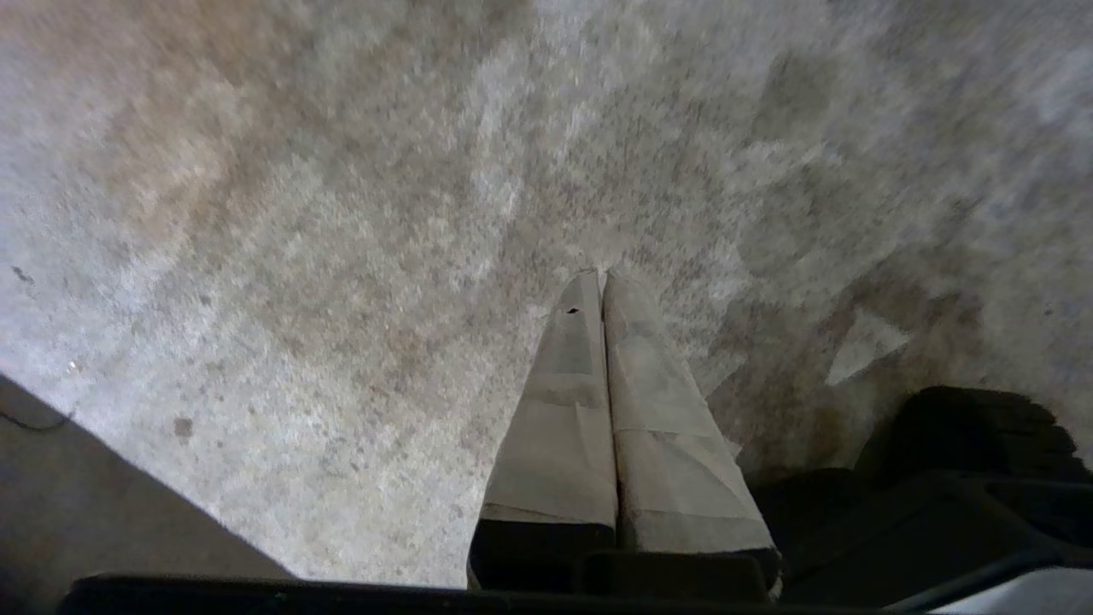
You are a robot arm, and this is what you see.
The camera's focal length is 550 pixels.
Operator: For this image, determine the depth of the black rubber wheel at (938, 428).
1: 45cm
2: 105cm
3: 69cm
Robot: 1
